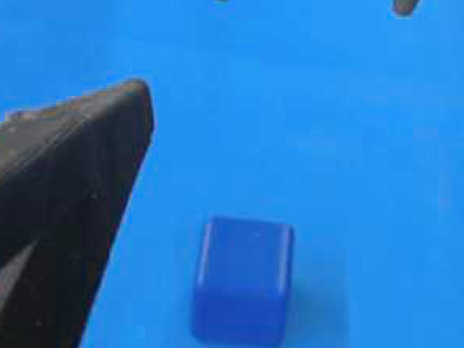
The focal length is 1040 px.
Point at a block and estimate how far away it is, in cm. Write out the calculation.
Pixel: (243, 278)
Edges: (235, 346), (249, 220)
Span in the image = √((249 - 235)² + (346 - 220)²) = 127 px
Physical span ≈ 5.3 cm
Distance = focal length × physical span / span in the image = 1040 × 5.3 / 127 = 43.4 cm
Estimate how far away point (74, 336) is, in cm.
12.9
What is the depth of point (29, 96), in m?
0.554
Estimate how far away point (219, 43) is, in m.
0.610
